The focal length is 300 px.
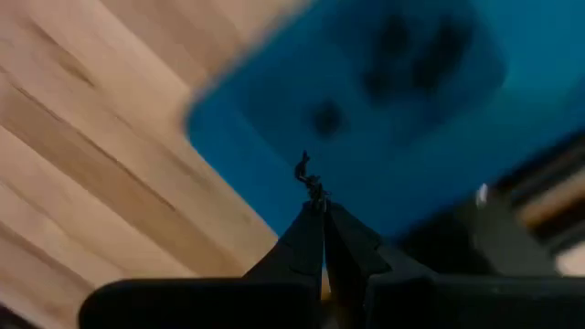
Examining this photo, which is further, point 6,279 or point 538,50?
point 6,279

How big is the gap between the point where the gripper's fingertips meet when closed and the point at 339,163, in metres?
0.116

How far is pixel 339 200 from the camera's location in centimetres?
23.2

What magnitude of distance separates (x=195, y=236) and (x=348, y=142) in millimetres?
152

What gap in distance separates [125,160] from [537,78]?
300 millimetres

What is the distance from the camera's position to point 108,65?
8.14 inches

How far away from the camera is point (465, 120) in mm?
204

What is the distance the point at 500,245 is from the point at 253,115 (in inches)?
7.91

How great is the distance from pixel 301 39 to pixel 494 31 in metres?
0.121

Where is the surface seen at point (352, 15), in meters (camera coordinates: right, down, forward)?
(0.034, -0.093, 0.186)

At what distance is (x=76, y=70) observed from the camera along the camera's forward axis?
0.687 feet

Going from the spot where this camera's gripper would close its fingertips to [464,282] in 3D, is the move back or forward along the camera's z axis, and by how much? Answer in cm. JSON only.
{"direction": "back", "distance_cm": 7.4}

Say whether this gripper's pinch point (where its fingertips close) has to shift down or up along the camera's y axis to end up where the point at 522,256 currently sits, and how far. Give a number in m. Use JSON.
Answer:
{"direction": "down", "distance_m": 0.049}

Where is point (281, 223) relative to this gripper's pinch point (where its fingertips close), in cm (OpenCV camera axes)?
(-2.0, 1.6, 6.4)

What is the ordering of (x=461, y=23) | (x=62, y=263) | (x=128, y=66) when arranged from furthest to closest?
(x=62, y=263) > (x=128, y=66) > (x=461, y=23)

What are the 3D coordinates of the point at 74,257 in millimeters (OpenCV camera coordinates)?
(-207, 86, 270)

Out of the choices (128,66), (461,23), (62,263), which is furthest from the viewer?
(62,263)

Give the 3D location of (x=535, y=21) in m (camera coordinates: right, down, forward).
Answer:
(0.146, -0.088, 0.180)

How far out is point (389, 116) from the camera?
0.207 m

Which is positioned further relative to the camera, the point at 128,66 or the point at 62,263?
the point at 62,263

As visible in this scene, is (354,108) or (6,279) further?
(6,279)

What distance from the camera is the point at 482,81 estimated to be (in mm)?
195

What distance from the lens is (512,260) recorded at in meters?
0.212

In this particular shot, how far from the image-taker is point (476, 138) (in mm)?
208

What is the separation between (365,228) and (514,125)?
18.4 cm

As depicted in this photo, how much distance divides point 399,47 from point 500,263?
0.553ft

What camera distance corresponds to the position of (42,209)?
0.254 meters
